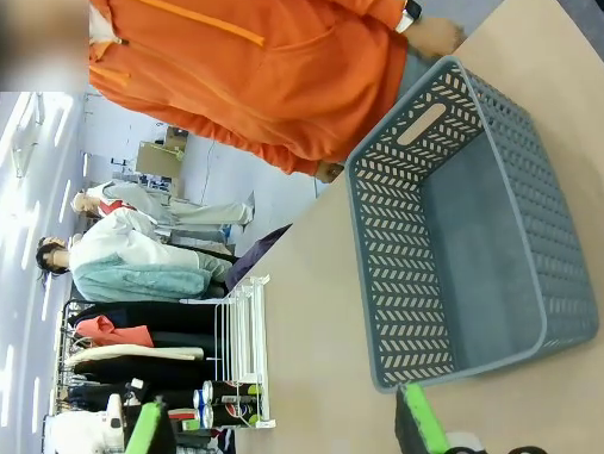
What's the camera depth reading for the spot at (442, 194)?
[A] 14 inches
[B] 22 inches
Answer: B
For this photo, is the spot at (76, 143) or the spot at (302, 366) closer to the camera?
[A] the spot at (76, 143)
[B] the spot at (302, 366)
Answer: B
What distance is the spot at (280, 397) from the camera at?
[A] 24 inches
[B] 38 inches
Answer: B
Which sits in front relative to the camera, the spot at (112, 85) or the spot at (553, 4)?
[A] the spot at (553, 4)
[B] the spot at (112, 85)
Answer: A
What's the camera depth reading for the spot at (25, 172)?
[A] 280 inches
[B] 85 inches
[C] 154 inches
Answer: C
